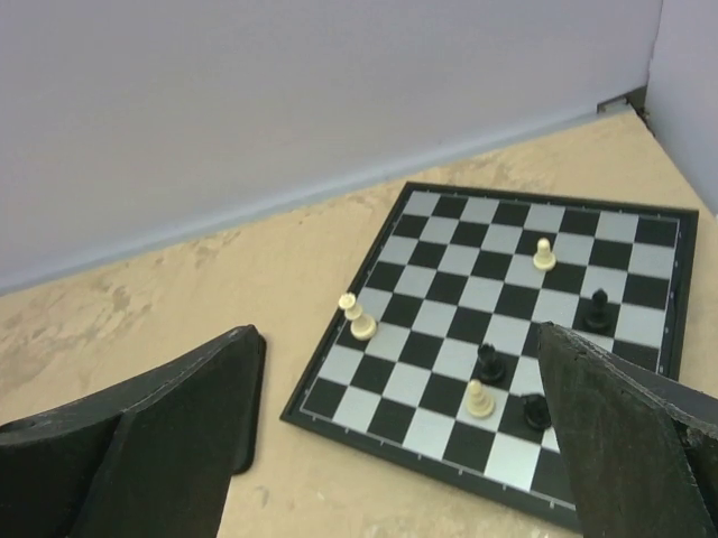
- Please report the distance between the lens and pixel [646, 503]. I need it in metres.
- Approximately 0.077 m
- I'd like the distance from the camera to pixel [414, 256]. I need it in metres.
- Approximately 0.523 m
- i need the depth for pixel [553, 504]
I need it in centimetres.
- Approximately 33.6 cm
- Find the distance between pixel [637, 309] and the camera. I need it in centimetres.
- Approximately 40.1 cm
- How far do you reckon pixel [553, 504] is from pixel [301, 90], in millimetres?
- Approximately 496 mm
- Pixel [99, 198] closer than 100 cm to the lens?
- Yes
